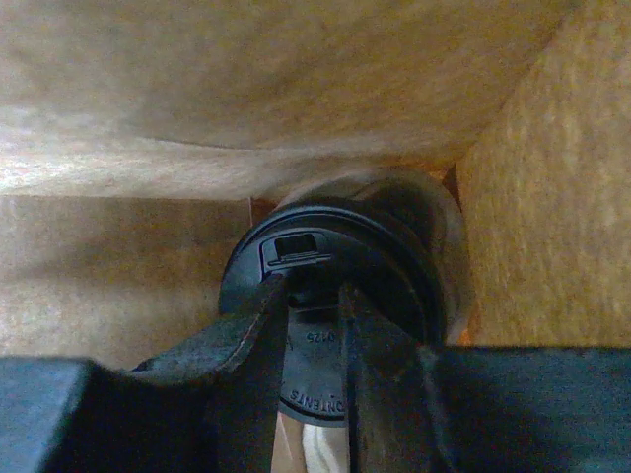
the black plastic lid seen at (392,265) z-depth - 13.0 centimeters.
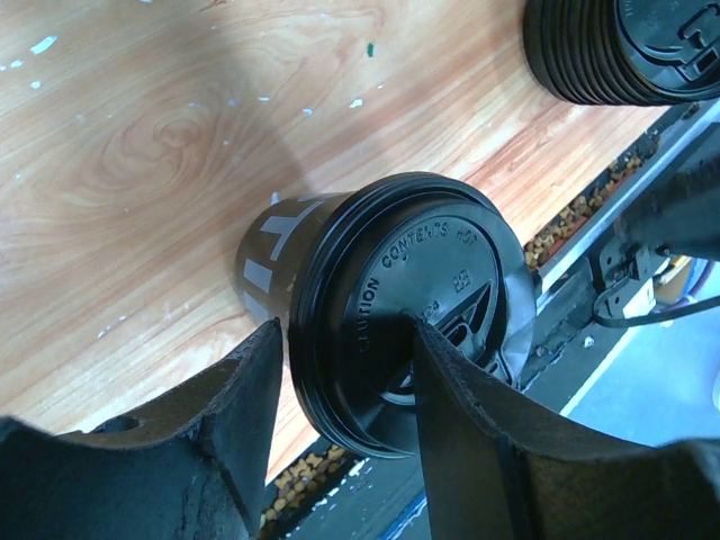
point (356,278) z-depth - 12.9 centimeters.
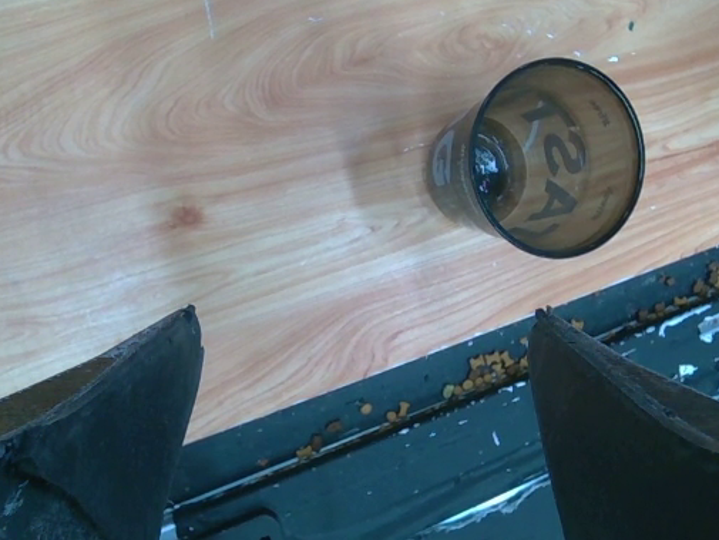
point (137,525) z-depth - 10.8 centimeters.
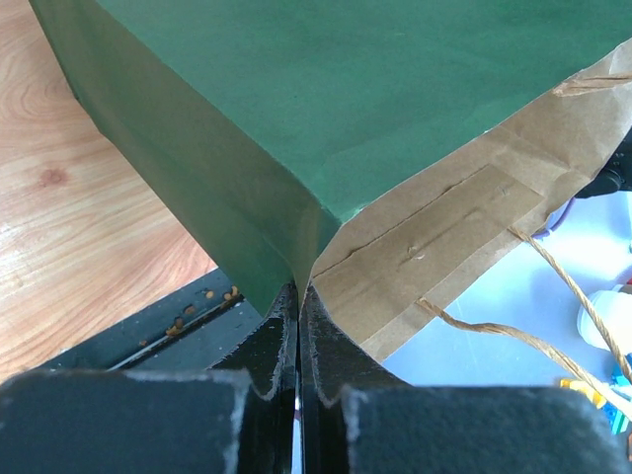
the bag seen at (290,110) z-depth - 11.4 centimeters.
